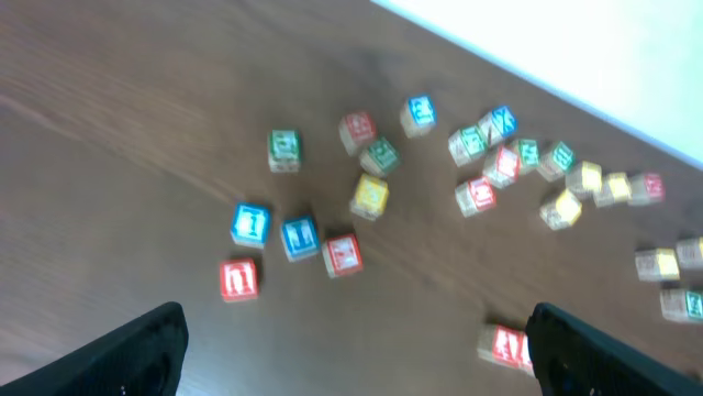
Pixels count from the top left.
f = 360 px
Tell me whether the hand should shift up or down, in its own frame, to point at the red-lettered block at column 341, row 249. Shift down.
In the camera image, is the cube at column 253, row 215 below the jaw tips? No.
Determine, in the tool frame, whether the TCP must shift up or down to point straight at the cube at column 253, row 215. Move down.
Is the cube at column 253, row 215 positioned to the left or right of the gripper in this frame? Easy: left.
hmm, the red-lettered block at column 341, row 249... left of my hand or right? Left, that's it.
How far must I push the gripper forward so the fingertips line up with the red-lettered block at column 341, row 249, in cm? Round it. Roughly 22 centimetres ahead of the tips.
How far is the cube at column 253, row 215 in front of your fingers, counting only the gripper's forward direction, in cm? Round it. Close to 23 centimetres.
